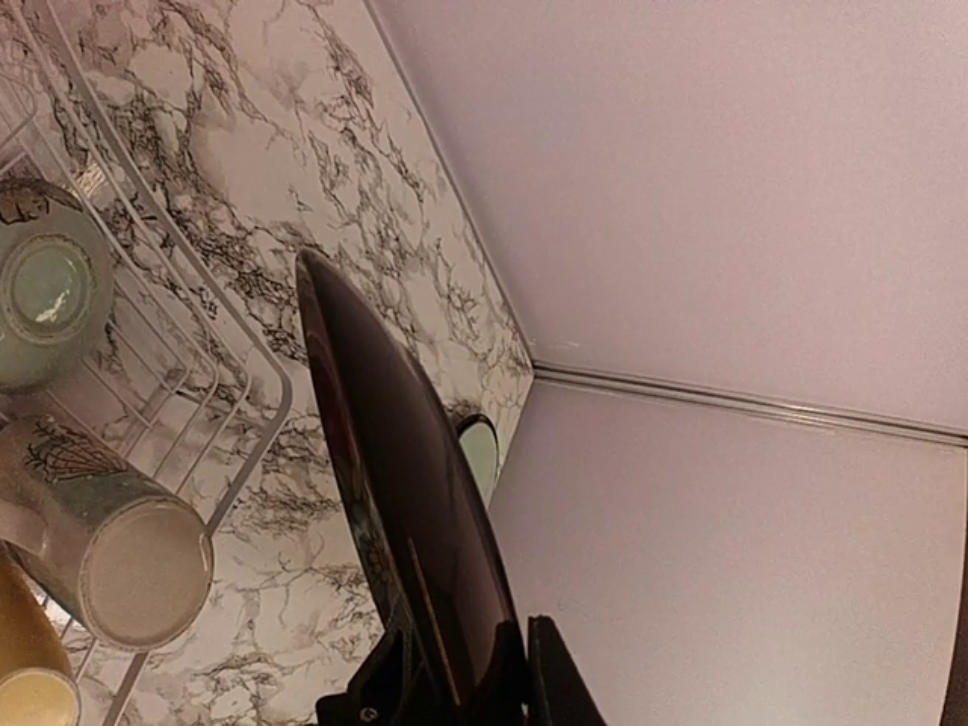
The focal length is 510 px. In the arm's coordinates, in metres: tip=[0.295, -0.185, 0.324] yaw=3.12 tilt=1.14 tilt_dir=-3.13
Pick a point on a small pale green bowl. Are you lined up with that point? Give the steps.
Small pale green bowl: pixel (55, 257)
Where the gripper would land if it went straight down: (22, 384)
Offset right in the image ~ 0.019 m
Offset up in the image ~ 0.072 m
Image right, in the arm's axes = (cos(yaw), sin(yaw)) = (cos(3.12), sin(3.12)) = (-1.000, 0.022)
Image up, in the arm's axes = (-sin(yaw), cos(yaw)) = (-0.022, -1.000)
Move = offset right * image right + offset up * image up = 0.019 * (-1.000, 0.022) + 0.072 * (-0.022, -1.000) = (-0.021, -0.072) m
New position = tip + move = (0.295, -0.185) + (-0.021, -0.072) = (0.274, -0.257) m
Distance to move = sqrt((-0.021)**2 + (-0.072)**2) = 0.075 m
Lined up (within 0.02 m)? 0.075 >= 0.02, so no
